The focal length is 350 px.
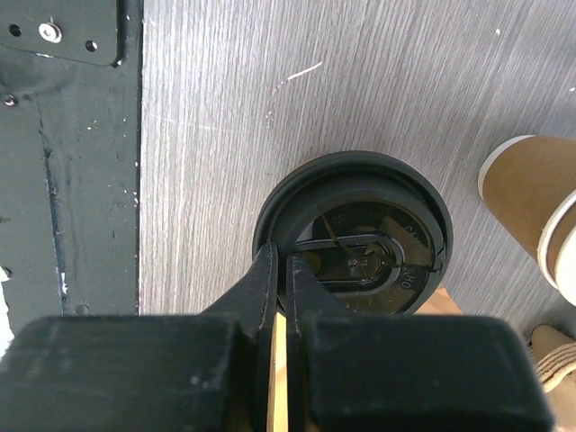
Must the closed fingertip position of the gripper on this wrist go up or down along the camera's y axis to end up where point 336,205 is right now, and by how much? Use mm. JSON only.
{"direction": "up", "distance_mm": 22}

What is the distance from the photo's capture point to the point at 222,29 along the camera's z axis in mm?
211

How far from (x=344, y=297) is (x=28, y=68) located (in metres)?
0.23

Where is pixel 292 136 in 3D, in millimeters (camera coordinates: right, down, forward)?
(2, -55, 244)

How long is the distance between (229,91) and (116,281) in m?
0.18

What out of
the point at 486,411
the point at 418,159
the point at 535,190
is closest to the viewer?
the point at 486,411

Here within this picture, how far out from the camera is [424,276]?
154mm

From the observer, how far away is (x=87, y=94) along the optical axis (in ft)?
0.73

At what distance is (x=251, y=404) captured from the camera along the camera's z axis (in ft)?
0.20

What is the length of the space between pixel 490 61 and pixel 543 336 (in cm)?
26.7

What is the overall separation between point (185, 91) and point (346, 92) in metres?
0.10

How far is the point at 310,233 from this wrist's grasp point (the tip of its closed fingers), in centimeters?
1.6

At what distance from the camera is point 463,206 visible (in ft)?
0.92

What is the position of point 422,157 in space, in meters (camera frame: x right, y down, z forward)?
(0.097, -0.043, 0.257)

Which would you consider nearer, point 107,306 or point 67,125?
point 67,125

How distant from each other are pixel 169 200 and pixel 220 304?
19.1 centimetres

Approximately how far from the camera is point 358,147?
251 mm

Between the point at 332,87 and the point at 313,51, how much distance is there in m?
0.03

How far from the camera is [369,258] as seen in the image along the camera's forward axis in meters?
0.15

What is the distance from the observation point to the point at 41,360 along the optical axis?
0.03 m

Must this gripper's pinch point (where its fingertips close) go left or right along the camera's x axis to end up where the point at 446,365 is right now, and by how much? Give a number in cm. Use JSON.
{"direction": "right", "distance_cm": 1.7}

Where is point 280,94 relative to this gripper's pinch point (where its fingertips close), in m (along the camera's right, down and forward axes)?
(-0.003, -0.098, 0.081)

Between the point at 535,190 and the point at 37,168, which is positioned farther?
the point at 37,168

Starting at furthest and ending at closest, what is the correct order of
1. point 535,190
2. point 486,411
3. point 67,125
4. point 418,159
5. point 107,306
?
point 107,306
point 418,159
point 67,125
point 535,190
point 486,411

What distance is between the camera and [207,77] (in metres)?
0.22

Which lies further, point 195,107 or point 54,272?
point 54,272

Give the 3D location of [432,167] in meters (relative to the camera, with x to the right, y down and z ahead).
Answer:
(0.107, -0.036, 0.262)
